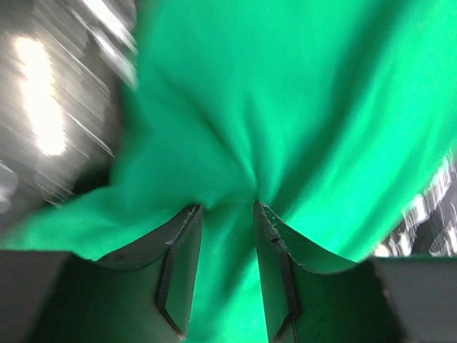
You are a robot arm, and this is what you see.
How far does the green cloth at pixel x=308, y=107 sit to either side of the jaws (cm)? That's 4.4 cm right.
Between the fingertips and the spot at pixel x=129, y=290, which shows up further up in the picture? In the picture, the fingertips appear further up.
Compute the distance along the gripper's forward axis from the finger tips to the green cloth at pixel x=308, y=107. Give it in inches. The green cloth at pixel x=308, y=107: 1.7 in.
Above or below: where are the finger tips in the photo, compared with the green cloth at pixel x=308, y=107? In the photo, the finger tips are below the green cloth at pixel x=308, y=107.
